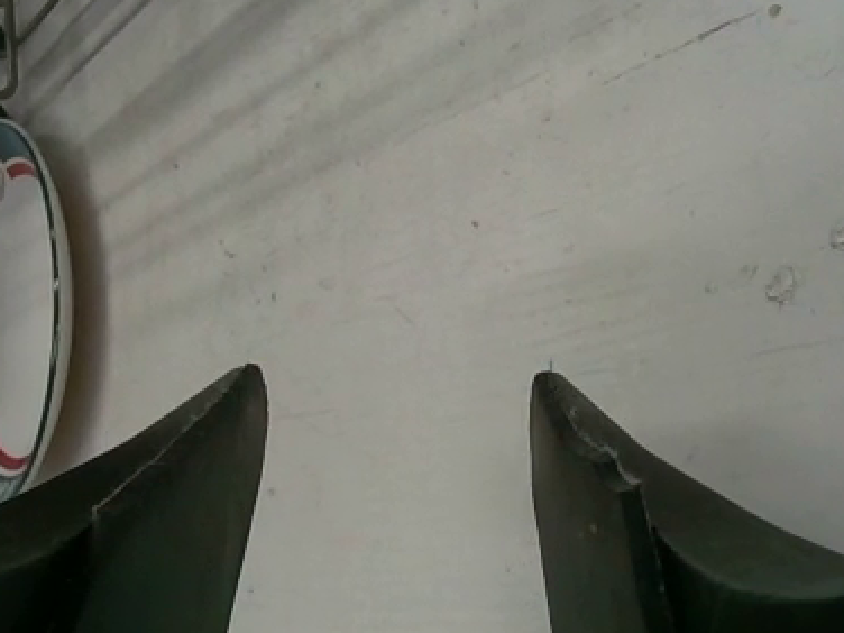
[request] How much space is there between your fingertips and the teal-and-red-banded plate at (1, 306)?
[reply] Approximately 41.0 cm.
